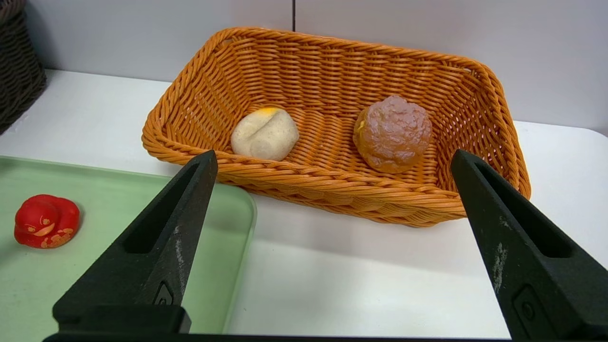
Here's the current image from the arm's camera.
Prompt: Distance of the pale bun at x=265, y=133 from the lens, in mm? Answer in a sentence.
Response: Its depth is about 293 mm.

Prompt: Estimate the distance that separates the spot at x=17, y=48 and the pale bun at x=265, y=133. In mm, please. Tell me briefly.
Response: Roughly 314 mm in a straight line.

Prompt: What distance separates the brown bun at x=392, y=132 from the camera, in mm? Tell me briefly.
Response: Depth: 282 mm.

